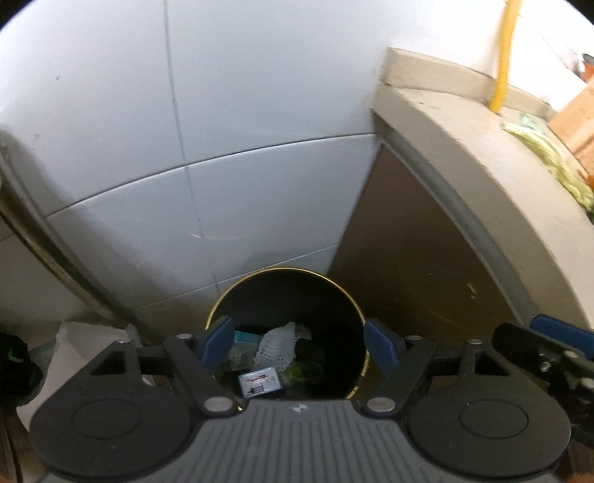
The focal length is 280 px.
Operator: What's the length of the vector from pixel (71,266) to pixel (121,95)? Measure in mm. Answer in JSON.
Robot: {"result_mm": 188}
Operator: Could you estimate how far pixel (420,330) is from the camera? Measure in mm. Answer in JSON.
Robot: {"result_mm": 354}
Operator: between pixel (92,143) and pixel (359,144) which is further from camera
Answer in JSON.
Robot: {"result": "pixel (359,144)"}
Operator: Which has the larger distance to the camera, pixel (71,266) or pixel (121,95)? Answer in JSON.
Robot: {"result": "pixel (71,266)"}
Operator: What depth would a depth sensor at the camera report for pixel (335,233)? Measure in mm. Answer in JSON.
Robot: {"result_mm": 470}
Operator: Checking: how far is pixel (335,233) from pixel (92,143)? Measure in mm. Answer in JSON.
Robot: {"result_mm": 386}
